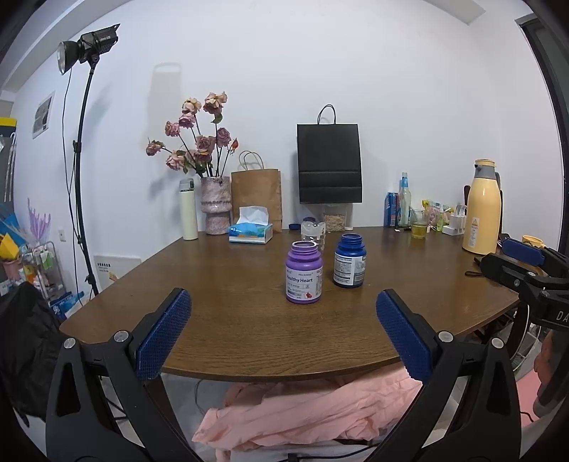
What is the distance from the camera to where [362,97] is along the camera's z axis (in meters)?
0.881

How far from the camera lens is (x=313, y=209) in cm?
98.0

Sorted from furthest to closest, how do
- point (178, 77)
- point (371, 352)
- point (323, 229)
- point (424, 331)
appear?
point (178, 77) → point (323, 229) → point (371, 352) → point (424, 331)

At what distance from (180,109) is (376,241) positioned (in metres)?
1.045

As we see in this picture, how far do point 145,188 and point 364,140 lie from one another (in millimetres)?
1091

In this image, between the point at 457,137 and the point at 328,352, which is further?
the point at 457,137

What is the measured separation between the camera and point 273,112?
89.0cm

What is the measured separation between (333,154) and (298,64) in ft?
1.684

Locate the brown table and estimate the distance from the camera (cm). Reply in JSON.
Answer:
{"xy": [231, 320], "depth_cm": 31.0}

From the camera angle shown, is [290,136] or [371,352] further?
[290,136]

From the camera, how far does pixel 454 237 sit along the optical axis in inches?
28.75

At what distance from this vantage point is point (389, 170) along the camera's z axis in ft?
3.119

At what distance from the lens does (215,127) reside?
0.866 meters

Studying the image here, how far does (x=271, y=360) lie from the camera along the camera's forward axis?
0.226 metres

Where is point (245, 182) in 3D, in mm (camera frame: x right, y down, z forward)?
(-158, -182, 900)

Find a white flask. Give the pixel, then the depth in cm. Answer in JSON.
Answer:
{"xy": [188, 209], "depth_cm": 77.8}

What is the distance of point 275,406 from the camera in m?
0.218

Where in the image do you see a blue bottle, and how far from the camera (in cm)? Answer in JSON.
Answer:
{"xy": [349, 259], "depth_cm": 39.4}

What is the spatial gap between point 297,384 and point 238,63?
119.8 cm

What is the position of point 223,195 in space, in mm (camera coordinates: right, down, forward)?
(-239, -124, 852)

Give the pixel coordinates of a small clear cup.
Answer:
(312, 233)

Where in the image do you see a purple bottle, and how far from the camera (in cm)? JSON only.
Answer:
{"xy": [304, 273], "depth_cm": 34.4}
